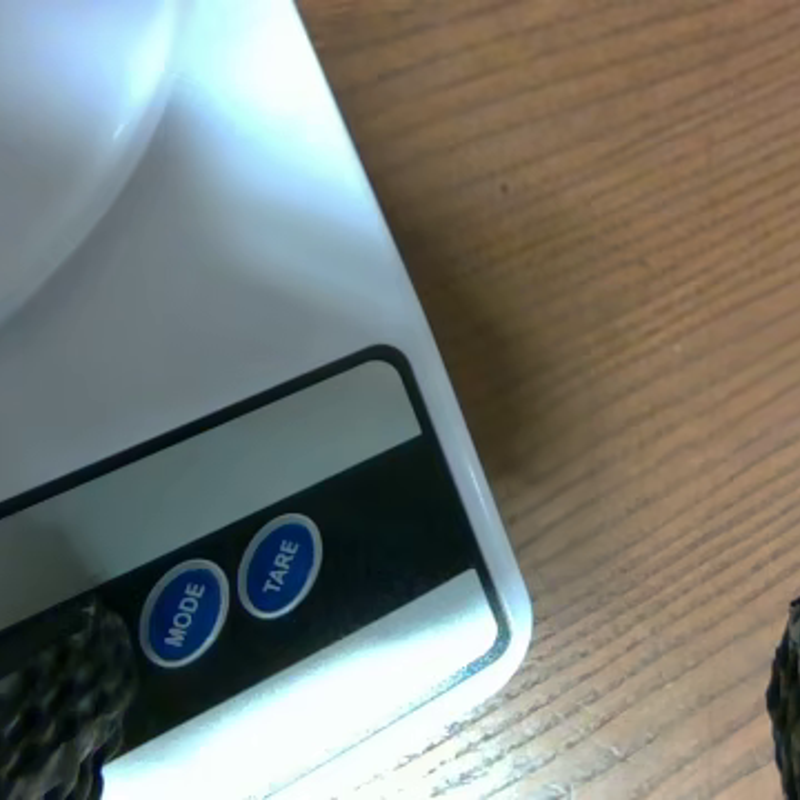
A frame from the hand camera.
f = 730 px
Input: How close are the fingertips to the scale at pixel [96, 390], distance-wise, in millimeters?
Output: 57 millimeters
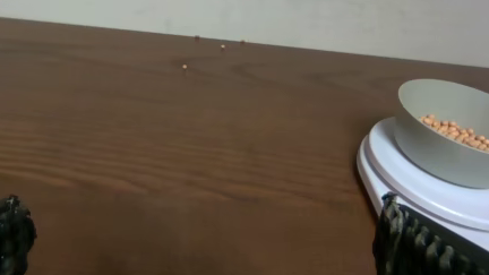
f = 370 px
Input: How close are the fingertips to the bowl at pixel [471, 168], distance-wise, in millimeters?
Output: 286 millimeters
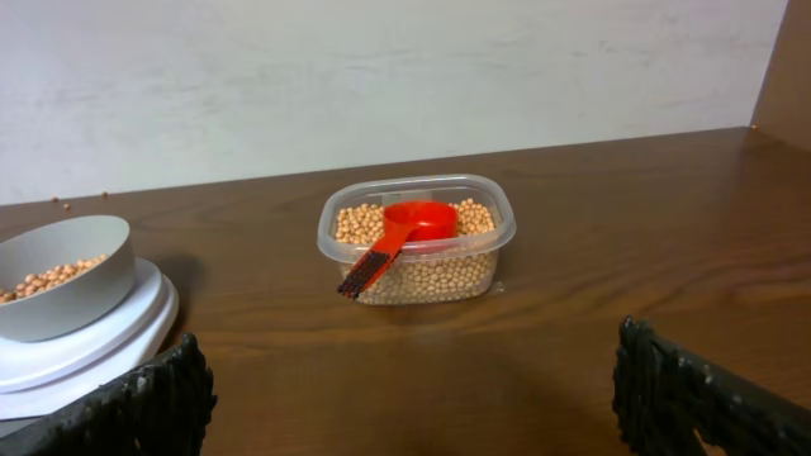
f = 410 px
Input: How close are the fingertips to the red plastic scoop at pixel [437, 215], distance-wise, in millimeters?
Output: 266 millimeters
